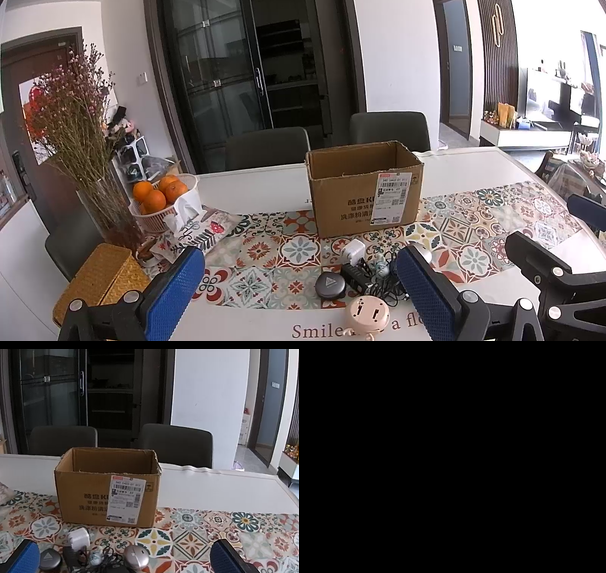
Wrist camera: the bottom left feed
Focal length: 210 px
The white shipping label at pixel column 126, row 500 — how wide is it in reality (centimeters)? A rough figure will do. Approximately 7 cm.
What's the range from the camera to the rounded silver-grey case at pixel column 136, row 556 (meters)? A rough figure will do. It's roughly 0.40 m from the lens.
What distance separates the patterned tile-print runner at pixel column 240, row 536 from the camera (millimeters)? 477 mm from the camera.
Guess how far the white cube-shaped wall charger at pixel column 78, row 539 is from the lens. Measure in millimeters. 423 mm or so.
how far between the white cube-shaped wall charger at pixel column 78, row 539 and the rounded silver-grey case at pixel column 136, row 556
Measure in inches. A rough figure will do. 5 in or so.
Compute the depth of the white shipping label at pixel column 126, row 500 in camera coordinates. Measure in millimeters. Looks like 471 mm.
